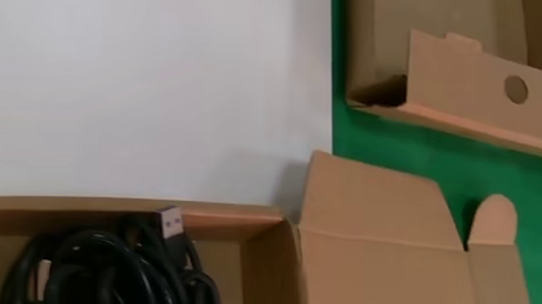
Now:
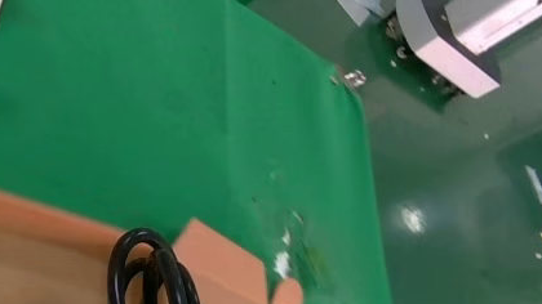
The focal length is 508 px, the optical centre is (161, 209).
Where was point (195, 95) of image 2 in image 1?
out of view
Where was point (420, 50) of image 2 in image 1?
out of view
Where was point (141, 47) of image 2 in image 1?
out of view
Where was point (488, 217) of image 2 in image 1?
out of view
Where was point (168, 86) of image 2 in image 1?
out of view
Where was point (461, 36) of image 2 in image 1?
out of view
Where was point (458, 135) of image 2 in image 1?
out of view
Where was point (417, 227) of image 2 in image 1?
out of view
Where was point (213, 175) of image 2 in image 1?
out of view
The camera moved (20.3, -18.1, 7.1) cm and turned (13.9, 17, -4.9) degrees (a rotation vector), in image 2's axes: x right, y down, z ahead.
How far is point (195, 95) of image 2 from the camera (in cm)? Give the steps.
Same point in image 1: out of view, so can't triangulate
Depth ≈ 64.0 cm
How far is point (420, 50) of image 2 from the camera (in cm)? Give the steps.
Same point in image 1: out of view, so can't triangulate
Depth ≈ 264.9 cm
